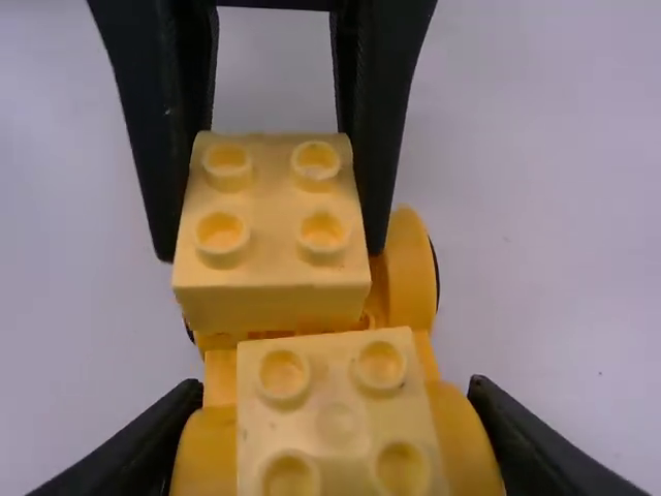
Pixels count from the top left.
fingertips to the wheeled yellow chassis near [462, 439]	3.4 cm
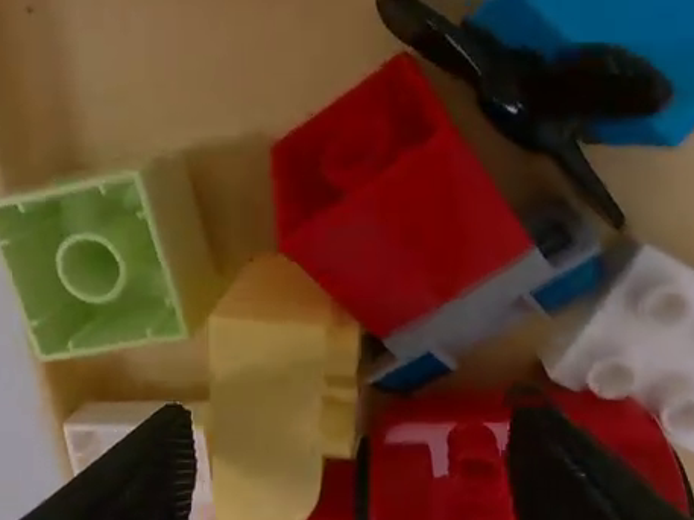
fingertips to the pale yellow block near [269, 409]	1.8 cm
